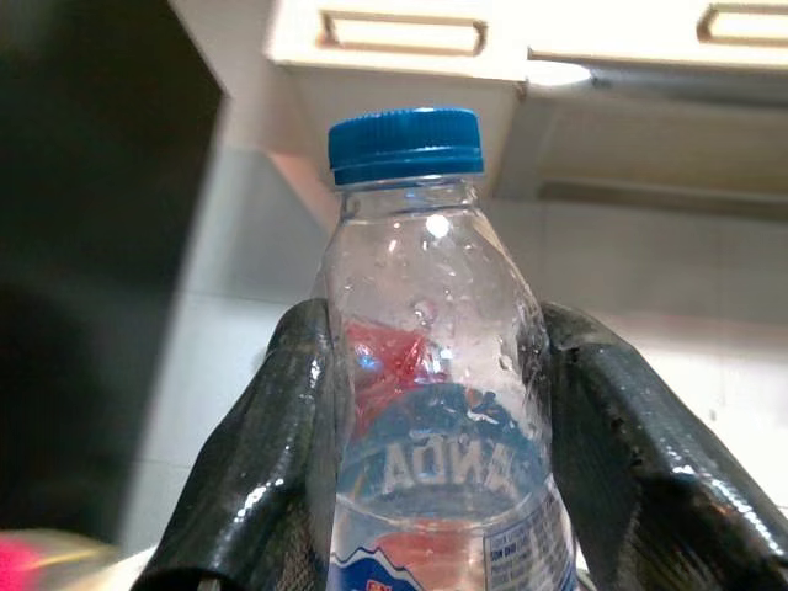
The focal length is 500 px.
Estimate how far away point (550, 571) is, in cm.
8.8
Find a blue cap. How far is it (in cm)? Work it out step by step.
Position in the image: (406, 142)
Edges: (327, 152), (480, 137)
Size in pixels = √((480 - 327)² + (152 - 137)²) = 154 px
Actual size ≈ 2.7 cm
Depth = focal length · actual size / size in pixels = 500 · 2.7 / 154 = 8.8 cm
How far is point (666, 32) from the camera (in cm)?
51.5
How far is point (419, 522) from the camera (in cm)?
8.8
